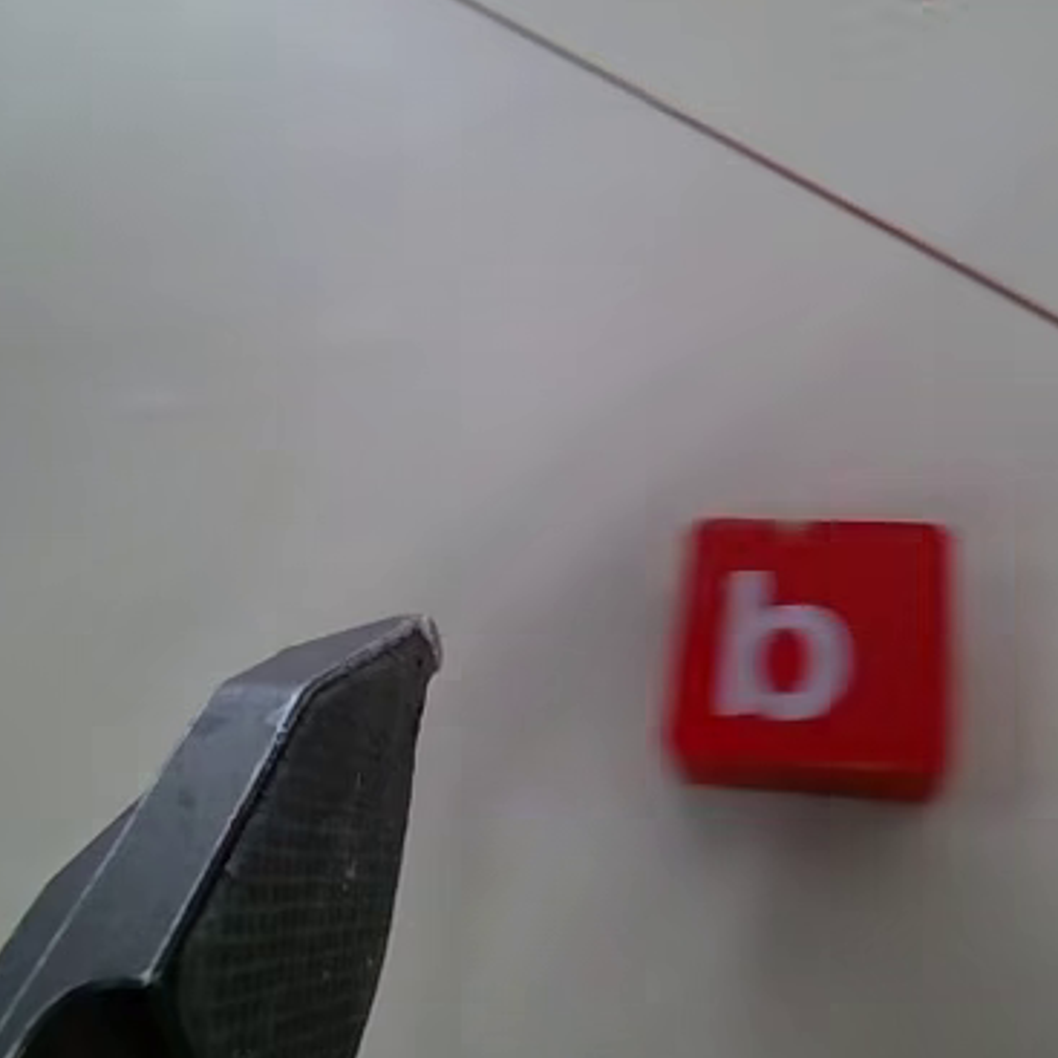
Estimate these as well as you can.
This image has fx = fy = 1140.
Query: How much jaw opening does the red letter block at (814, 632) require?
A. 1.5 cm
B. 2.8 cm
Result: B
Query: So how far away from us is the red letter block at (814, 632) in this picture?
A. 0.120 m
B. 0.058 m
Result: A
